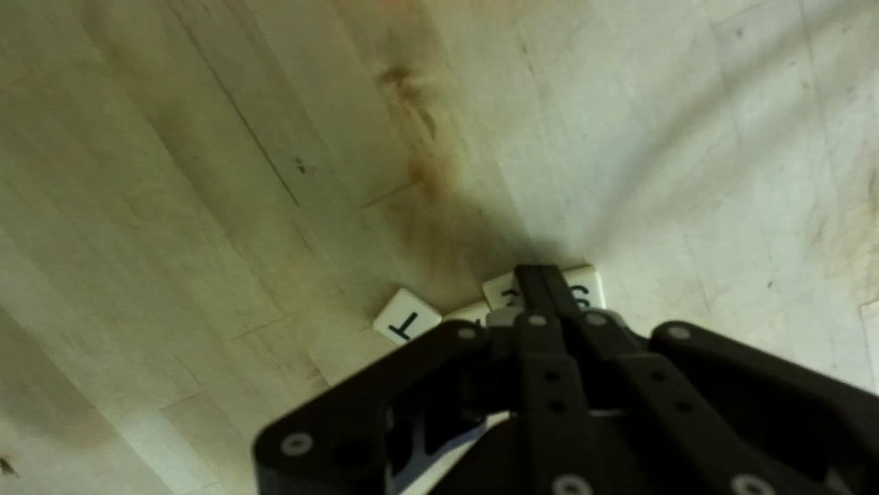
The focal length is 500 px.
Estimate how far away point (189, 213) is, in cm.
17.0
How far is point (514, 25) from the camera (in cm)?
14.4
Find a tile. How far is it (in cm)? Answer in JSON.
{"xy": [407, 318], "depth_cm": 18.2}
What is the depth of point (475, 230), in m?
0.169
